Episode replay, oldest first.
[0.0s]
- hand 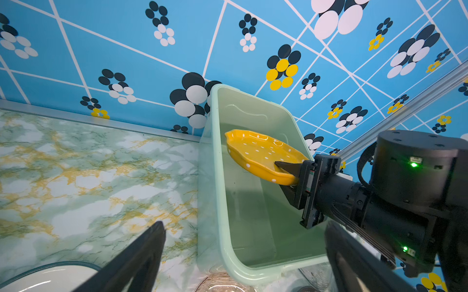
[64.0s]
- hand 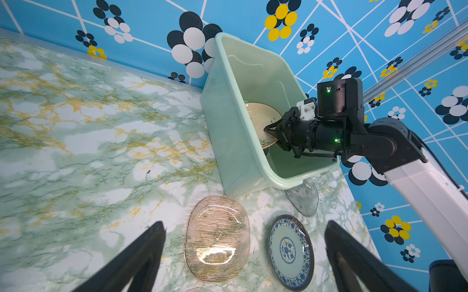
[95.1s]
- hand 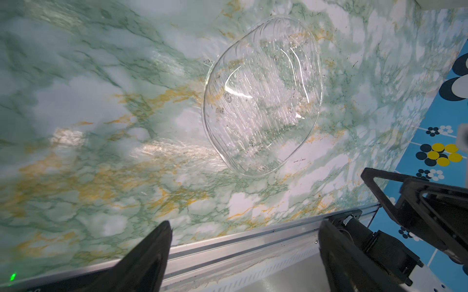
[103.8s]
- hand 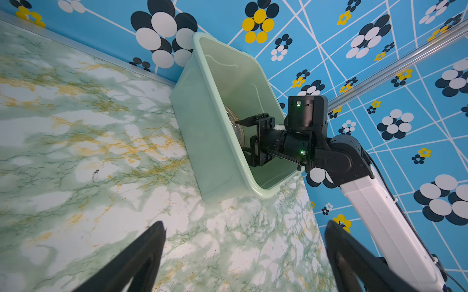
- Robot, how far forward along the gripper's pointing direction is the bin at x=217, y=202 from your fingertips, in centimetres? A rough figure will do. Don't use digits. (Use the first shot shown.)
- ten centimetres
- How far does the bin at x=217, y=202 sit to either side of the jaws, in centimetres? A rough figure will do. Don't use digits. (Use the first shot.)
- left by three centimetres
